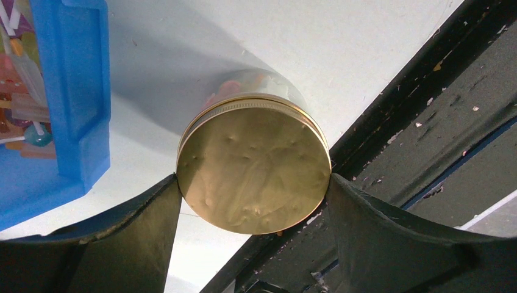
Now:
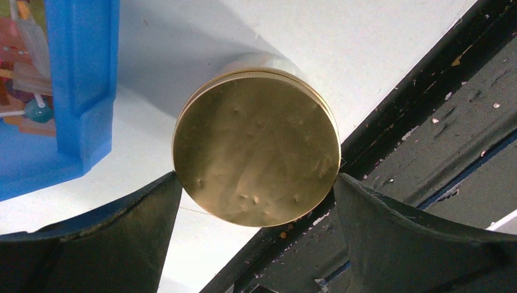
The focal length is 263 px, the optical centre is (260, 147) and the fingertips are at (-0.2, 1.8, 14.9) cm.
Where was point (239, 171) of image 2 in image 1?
[239, 189]
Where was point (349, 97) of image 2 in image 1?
[335, 106]
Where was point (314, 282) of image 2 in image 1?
[310, 275]
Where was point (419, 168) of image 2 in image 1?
[405, 168]
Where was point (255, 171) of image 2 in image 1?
[254, 187]
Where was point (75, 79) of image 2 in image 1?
[70, 108]
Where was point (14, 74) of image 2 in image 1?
[12, 105]
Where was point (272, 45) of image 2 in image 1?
[259, 59]
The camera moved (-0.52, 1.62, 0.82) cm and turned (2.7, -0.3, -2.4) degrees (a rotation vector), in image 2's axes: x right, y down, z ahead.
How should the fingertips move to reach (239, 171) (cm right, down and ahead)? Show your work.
Same point in image 1: (239, 189)
Lens distortion: small
Corrected for the turn = (239, 189) rotated by (-2.7, 0.3, 2.4) degrees = (238, 201)
Disparity in y = 201 - 171 = 30 px
Pixels from centre = 201 - 147 = 54 px
Depth = (focal length * move down - pixels from centre * move ahead) / disparity = (263 * 1.62 - 54 * 0.82) / 30 = (426.06 - 44.28) / 30 = 381.78 / 30 = 12.7 cm
Right of the camera = (x - centre x) * depth / focal length = (239 - 260) * 12.7 / 263 = -1.0 cm
Down from the camera = (y - centre y) * depth / focal length = (171 - 147) * 12.7 / 263 = 1.2 cm
From the fingertips = (right, down, depth) - fingertips = (-1.0, 1.2, 12.7) - (-0.2, 1.8, 14.9) = (-0.8, -0.6, -2.2) cm
Is that point where the fingertips would close? no
